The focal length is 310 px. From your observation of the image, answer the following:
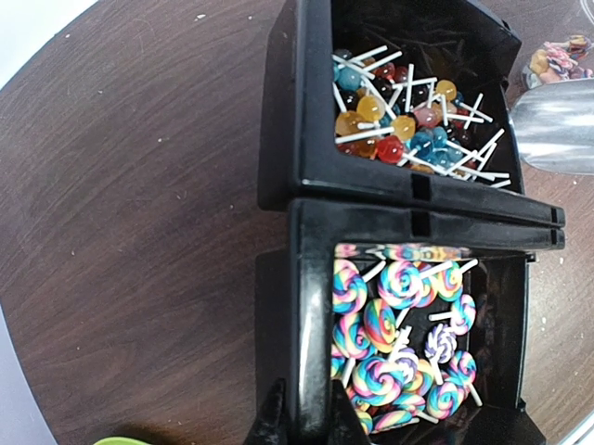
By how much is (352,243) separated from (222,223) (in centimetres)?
16.2

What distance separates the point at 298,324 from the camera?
67 millimetres

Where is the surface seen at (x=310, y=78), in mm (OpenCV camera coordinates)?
(1, -39, 74)

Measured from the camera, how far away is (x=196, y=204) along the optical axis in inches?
8.81

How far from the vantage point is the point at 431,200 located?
8.2 centimetres

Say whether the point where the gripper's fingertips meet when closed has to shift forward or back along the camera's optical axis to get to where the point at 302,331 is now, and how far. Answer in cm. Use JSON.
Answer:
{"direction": "back", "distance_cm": 2.6}

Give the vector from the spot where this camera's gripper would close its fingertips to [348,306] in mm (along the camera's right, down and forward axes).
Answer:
(20, -17, 53)

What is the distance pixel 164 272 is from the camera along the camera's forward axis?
21.9 centimetres

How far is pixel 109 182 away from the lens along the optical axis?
9.22 inches

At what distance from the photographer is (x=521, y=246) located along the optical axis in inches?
3.83

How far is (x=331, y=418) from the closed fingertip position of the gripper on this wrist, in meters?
0.026

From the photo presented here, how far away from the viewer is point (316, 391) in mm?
67

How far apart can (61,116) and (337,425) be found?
37.3cm

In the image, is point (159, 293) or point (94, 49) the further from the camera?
point (94, 49)

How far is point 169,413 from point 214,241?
0.477 ft

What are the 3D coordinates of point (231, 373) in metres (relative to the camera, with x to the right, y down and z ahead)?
(-0.053, 0.102, 0.205)

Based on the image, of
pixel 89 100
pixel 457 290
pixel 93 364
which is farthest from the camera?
pixel 89 100

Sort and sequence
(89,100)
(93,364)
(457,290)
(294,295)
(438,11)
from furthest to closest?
1. (89,100)
2. (93,364)
3. (457,290)
4. (438,11)
5. (294,295)

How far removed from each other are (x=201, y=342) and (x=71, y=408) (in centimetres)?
17.7

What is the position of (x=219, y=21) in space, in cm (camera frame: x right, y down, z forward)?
(-8.3, -20.4, 24.8)

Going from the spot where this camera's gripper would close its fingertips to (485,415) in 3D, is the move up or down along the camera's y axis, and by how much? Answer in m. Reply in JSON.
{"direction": "down", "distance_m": 0.060}

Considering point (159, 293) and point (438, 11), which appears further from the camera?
point (159, 293)

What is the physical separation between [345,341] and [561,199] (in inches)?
8.61

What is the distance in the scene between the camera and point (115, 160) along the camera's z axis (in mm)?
236

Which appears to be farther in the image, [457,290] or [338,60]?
[457,290]

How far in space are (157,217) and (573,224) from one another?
343mm

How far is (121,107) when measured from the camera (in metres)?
0.244
